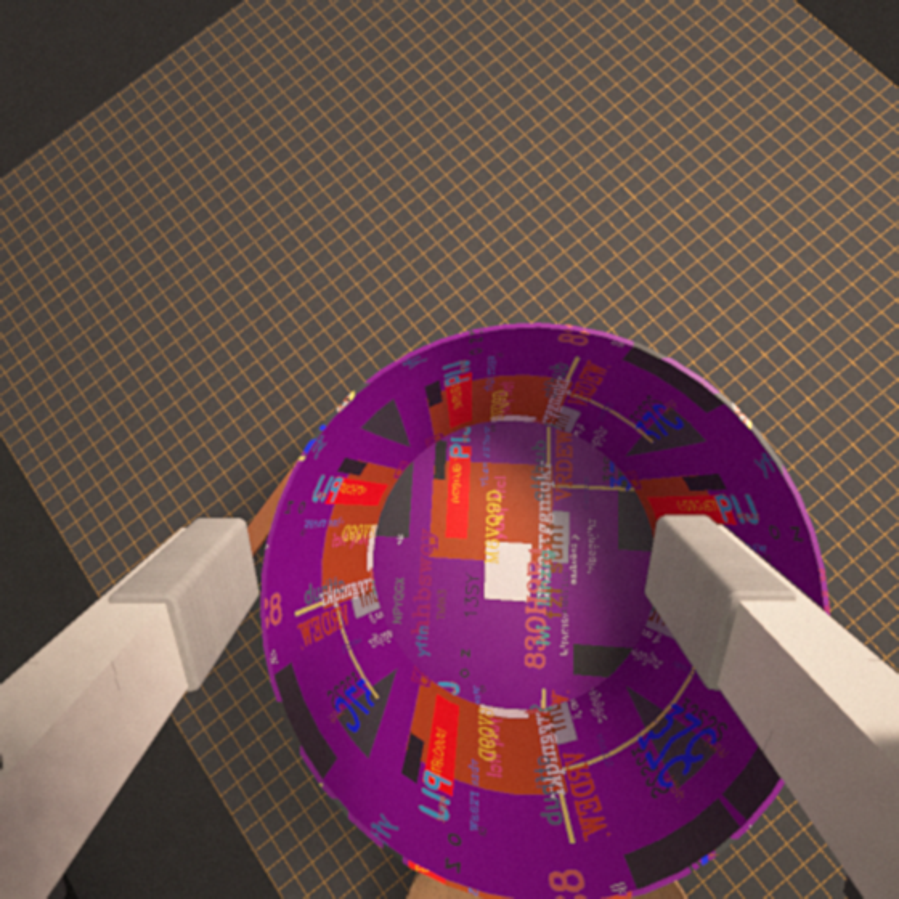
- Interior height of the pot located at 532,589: 4.3 inches
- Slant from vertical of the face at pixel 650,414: 9°
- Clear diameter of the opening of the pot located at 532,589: 8.6 inches
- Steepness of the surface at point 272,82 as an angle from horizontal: 0°
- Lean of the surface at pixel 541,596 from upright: 90°
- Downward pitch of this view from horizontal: 81°
